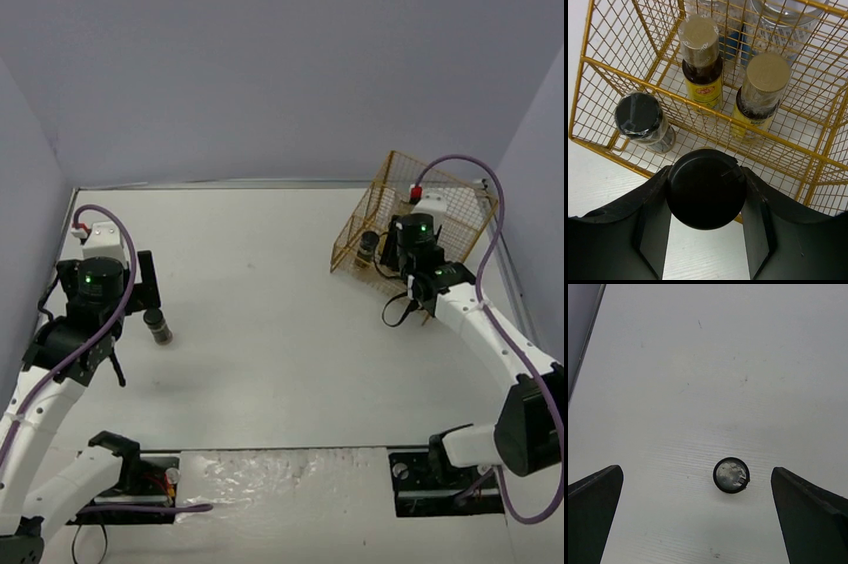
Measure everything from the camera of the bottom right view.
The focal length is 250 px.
<question>If the jaws kept going straight ahead, would they pass within 5.1 centimeters of the loose black-capped jar seen at (731, 476)? Answer in JSON.</question>
<answer>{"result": false}</answer>
<question>Would the gripper still be short of the loose black-capped jar seen at (731, 476) after advancing 3 centimeters in the direction it points? Answer in JSON.</question>
<answer>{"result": true}</answer>
